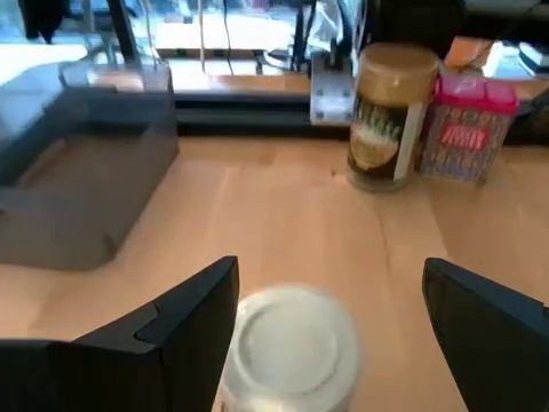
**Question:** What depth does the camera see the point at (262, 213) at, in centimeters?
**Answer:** 31.4 centimeters

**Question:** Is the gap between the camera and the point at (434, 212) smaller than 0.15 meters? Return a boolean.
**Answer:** false

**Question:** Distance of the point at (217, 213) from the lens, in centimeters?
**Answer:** 31.5 centimeters

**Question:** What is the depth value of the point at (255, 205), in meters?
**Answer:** 0.321 meters

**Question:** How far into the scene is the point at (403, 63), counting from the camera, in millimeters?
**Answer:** 269 millimeters

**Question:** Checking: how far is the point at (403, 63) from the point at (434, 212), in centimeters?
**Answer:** 12.5 centimeters

